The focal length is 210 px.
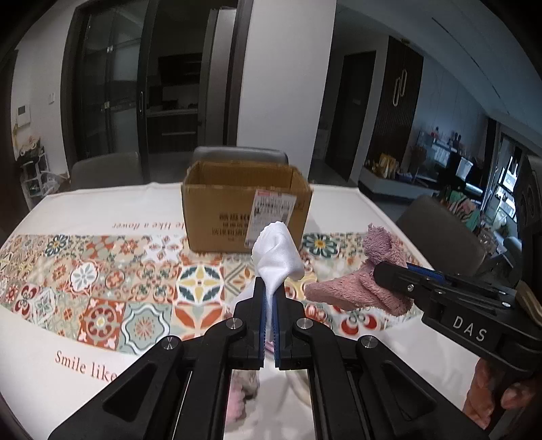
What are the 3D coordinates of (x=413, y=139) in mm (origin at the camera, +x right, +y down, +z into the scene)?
(2075, -1294, 2237)

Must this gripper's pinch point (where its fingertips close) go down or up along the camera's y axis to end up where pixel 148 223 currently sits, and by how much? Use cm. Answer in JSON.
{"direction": "up", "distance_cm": 5.2}

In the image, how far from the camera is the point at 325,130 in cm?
327.0

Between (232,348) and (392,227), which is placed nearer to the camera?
(232,348)

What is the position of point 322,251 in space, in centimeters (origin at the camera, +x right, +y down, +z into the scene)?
(12.4, 4.8, 46.2)

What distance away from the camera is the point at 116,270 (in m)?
0.336

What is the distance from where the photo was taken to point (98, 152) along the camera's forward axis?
48.69 inches

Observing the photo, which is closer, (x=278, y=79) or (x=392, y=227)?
(x=392, y=227)

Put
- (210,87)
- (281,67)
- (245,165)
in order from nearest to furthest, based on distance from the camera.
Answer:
(245,165), (281,67), (210,87)

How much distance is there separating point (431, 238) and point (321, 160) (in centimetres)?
335.3

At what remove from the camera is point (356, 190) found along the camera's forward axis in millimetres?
789

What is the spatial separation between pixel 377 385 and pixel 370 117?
2.905 m

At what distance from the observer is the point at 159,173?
7.792ft

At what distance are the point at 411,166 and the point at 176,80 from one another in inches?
151.40

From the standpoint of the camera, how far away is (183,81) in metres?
2.578

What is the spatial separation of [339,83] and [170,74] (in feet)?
9.266

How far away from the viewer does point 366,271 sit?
164 mm

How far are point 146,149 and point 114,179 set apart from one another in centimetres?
90.9

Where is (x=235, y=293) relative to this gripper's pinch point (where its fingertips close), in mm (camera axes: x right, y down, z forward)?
(-57, 75, 215)

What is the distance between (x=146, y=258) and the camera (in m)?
0.379

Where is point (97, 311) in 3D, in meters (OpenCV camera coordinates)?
(-0.302, 0.143, 0.254)

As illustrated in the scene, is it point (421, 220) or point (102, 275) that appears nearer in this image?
point (102, 275)

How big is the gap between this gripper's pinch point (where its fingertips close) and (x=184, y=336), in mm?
223

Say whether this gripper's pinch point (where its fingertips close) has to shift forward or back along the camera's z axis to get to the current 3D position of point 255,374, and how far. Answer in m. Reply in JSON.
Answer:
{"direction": "forward", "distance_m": 0.097}

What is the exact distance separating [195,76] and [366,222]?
3.471 m

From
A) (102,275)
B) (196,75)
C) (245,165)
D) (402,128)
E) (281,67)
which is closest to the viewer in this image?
(102,275)

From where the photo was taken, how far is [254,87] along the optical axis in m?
1.143
